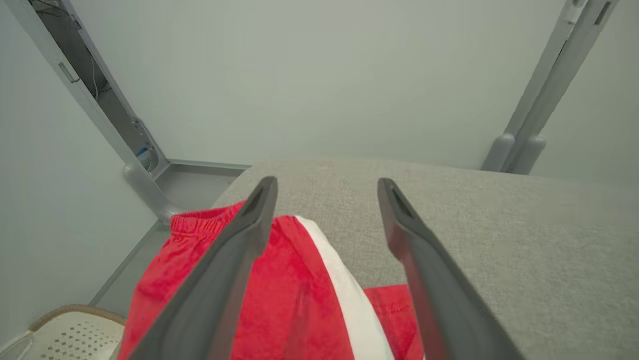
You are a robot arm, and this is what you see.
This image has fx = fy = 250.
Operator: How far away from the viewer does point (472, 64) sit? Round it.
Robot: about 0.44 metres
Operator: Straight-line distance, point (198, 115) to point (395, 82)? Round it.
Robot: about 0.51 metres
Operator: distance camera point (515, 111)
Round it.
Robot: about 0.49 metres
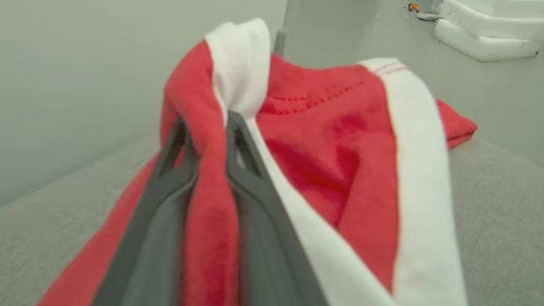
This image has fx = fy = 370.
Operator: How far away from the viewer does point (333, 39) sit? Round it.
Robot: about 1.91 metres
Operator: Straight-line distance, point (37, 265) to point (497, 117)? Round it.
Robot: about 1.59 metres
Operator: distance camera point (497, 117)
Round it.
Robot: about 1.49 metres
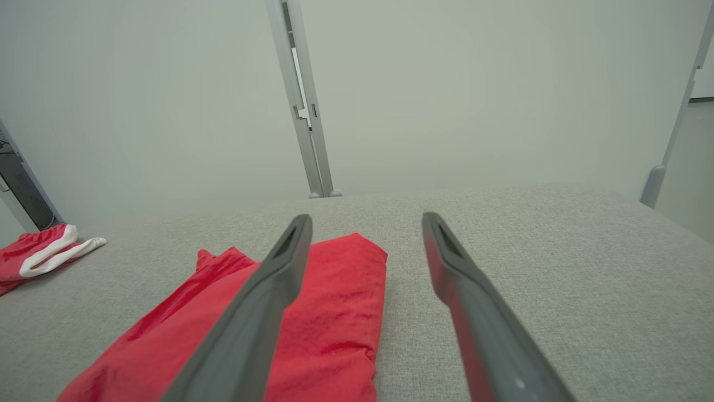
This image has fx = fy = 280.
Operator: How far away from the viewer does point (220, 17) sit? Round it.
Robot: about 0.67 metres
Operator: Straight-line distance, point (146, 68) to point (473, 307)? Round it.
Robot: about 0.98 metres
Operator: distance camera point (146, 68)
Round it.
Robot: about 0.73 metres
